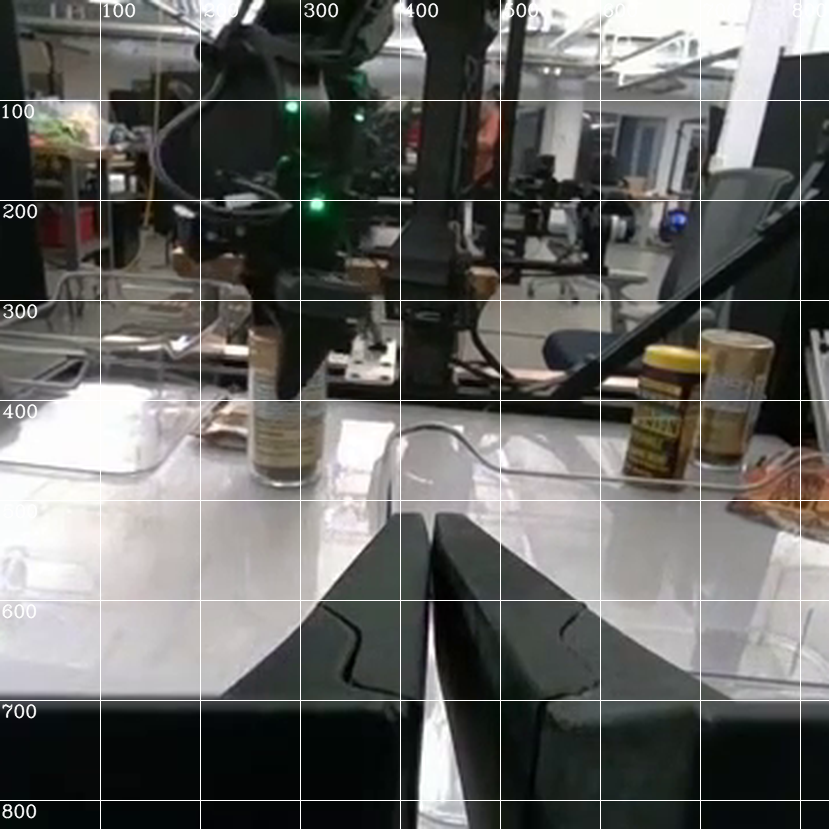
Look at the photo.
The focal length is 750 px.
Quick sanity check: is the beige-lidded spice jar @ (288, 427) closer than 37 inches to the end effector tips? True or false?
true

